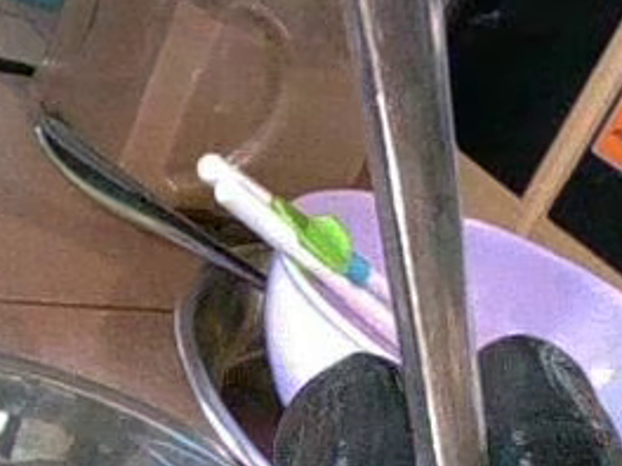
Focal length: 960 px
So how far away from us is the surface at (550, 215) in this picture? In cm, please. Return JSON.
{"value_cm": 37.0}
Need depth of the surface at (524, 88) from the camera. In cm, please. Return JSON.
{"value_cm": 38.9}
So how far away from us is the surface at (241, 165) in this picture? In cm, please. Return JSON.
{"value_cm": 36.2}
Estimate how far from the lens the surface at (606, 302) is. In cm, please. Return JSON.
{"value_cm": 31.2}
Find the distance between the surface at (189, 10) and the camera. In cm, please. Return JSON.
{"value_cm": 33.9}
